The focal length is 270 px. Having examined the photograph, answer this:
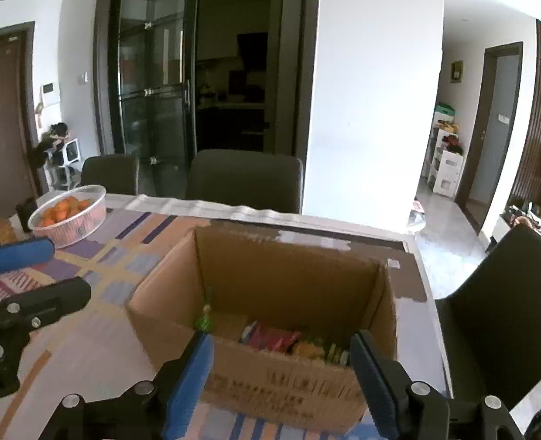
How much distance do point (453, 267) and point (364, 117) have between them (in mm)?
1355

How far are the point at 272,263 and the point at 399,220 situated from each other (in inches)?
49.89

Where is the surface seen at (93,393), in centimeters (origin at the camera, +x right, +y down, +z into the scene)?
(-24.3, 21.5, 24.3)

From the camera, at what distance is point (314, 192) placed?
1433mm

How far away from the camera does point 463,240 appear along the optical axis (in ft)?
6.749

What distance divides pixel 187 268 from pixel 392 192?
4.109ft

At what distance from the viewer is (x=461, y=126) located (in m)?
2.742

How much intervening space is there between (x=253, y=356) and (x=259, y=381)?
3.7 cm

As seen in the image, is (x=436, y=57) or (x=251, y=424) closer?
(x=251, y=424)

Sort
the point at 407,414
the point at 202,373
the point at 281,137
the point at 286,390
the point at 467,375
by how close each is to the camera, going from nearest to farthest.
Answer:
the point at 407,414, the point at 202,373, the point at 286,390, the point at 467,375, the point at 281,137

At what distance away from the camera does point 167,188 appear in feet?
6.167

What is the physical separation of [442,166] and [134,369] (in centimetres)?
358.3

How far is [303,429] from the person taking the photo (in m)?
0.231

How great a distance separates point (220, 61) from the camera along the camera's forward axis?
3.030m

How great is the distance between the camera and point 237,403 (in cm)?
22.7

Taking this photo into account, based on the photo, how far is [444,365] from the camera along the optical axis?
0.288 meters

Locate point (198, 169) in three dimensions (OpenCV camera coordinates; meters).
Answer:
(-0.232, -0.167, 0.839)

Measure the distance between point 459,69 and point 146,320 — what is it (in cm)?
439.9

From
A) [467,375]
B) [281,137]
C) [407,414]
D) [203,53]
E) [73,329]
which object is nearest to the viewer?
[407,414]

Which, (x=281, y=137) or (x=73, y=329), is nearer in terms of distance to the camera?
(x=73, y=329)

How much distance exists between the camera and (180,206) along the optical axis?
720mm

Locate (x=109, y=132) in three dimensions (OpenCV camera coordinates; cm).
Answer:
(-121.5, -71.4, 171.6)

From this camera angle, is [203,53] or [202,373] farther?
[203,53]
